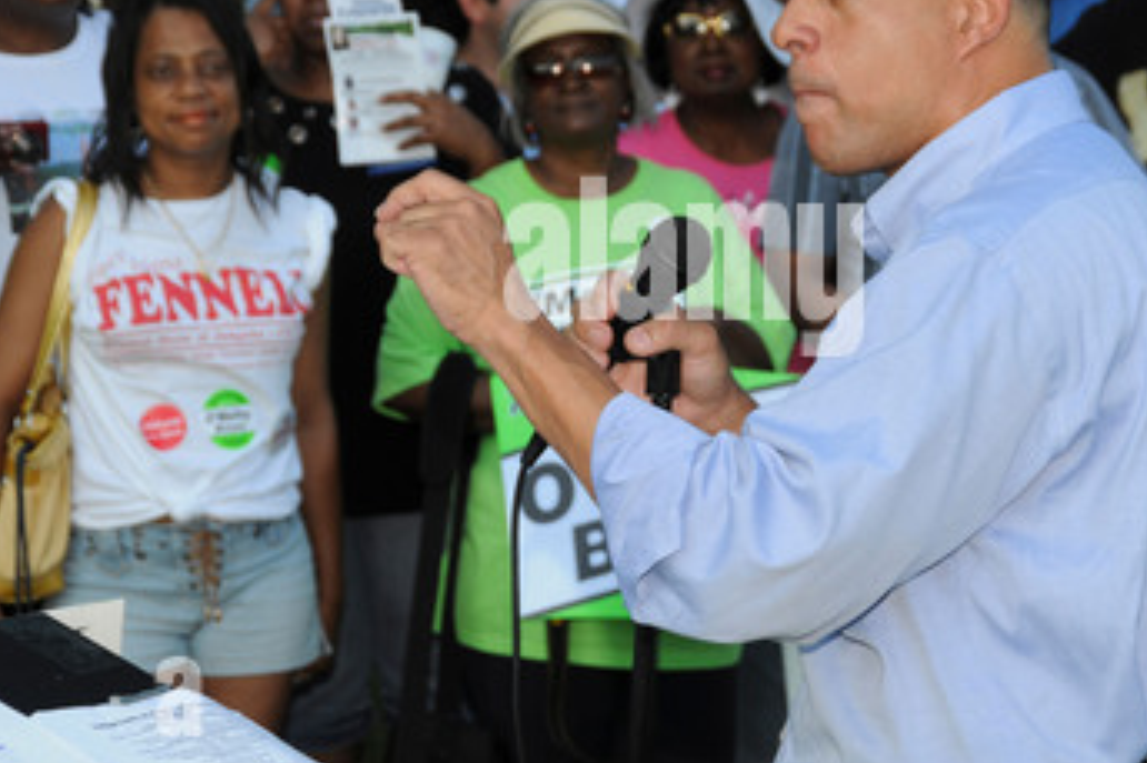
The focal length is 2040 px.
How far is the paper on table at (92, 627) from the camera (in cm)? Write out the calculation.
Edge pixels: (47, 611), (121, 654)
Physical span: about 11.7 cm
Span in pixels = sqrt((121 - 47)^2 + (654 - 611)^2) = 86 px
Distance = focal length * physical span / span in pixels = 2040 * 11.7 / 86 = 277.5 cm
